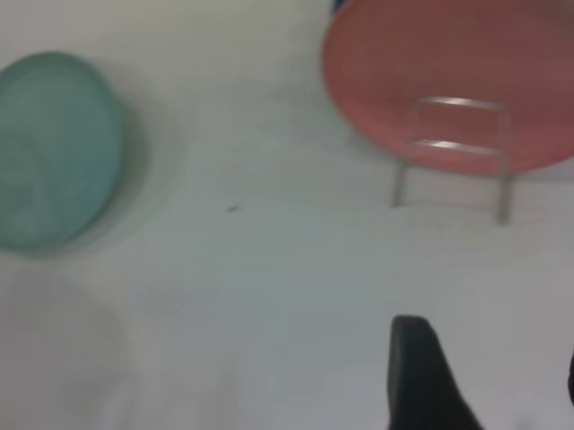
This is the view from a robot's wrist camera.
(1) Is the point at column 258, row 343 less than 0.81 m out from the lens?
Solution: yep
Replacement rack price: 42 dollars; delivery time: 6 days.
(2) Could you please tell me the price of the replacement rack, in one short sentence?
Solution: The replacement rack costs 42 dollars.
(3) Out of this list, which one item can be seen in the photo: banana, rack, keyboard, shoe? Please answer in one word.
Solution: Rack
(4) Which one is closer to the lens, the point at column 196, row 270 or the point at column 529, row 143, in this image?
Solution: the point at column 529, row 143
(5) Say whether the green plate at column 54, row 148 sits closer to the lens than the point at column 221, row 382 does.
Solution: nope
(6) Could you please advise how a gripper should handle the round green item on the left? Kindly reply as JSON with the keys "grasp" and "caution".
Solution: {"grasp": "Pinch it gently by the rim", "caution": "Move slowly and avoid squeezing too hard"}
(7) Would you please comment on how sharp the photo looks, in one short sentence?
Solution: The photo looks soft and rather blurry.
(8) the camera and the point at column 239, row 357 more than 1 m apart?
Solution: nope
